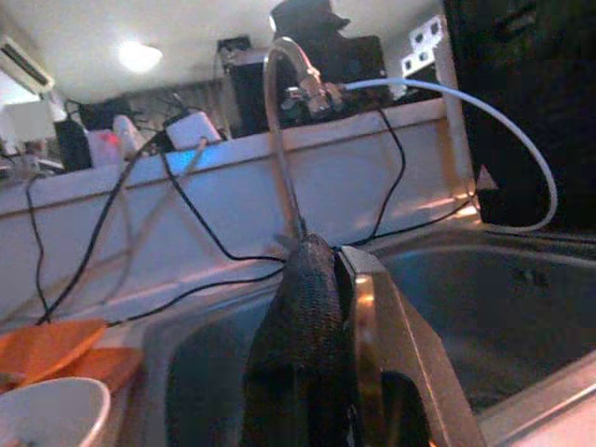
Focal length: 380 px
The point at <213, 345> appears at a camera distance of 51.0 centimeters.
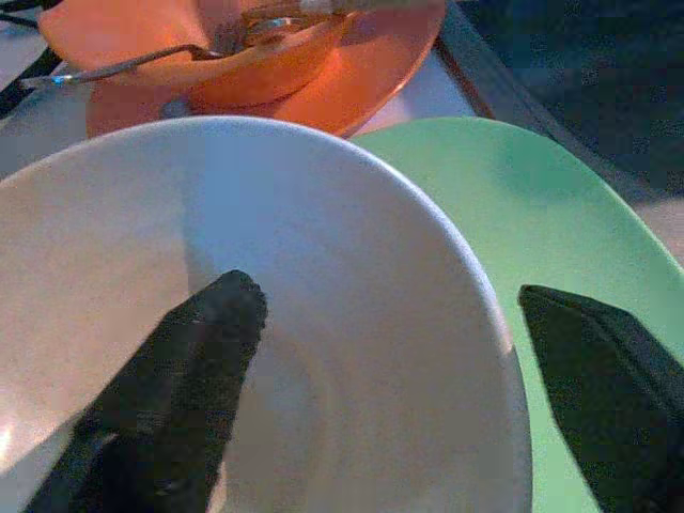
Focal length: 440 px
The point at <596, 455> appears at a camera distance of 7.4 centimeters.
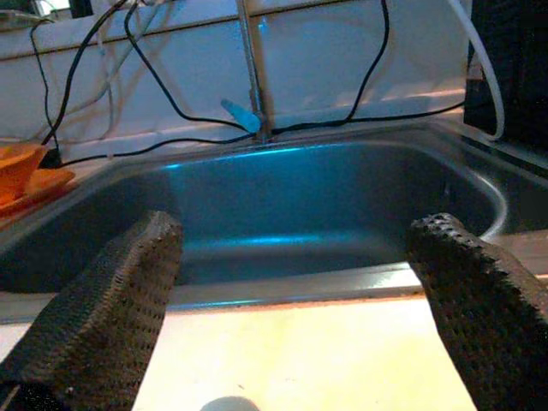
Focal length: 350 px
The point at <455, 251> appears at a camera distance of 7.8 centimeters.
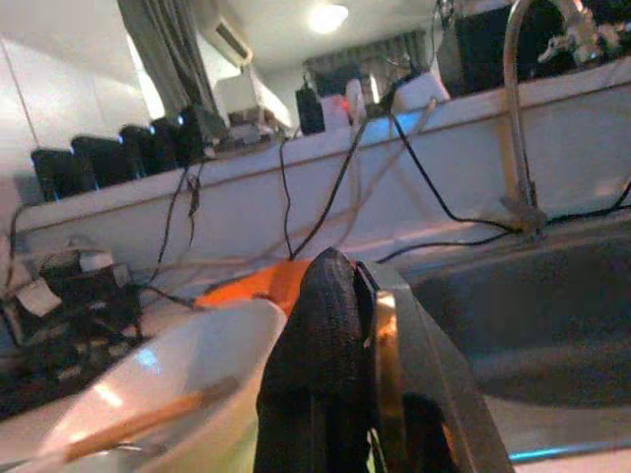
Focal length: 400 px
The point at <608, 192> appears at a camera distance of 63.8 centimeters.
